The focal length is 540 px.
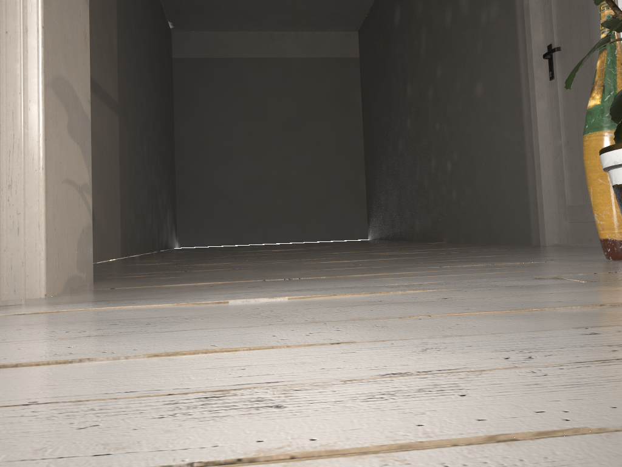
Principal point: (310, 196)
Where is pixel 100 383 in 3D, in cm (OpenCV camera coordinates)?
(-20, 18, 52)

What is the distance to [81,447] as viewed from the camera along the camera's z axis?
1.16 ft

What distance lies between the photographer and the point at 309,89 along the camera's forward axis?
7.64 metres

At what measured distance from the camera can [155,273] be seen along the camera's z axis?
2093 millimetres

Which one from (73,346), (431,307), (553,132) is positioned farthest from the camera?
(553,132)

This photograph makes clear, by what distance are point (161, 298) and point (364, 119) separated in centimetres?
655

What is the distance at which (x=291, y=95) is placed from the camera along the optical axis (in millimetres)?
7601

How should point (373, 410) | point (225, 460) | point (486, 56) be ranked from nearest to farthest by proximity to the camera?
point (225, 460), point (373, 410), point (486, 56)

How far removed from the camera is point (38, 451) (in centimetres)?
35

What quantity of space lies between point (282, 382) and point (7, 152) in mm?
1165

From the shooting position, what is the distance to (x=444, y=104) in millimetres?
4533

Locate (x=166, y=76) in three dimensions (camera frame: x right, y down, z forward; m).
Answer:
(-1.82, -1.51, 6.76)

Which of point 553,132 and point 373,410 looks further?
point 553,132

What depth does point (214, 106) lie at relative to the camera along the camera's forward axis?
7466mm

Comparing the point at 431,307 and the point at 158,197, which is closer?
the point at 431,307

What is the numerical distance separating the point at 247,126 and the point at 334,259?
5213 mm

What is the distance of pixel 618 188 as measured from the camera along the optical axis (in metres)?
1.17

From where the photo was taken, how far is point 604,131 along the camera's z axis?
5.66ft

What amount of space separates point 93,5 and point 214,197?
13.4 ft

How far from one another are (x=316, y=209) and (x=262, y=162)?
0.99 meters

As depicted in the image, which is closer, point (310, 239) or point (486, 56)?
point (486, 56)

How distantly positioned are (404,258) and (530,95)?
58.9 inches

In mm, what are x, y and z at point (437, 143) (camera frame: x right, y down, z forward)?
(1112, -470, 4719)
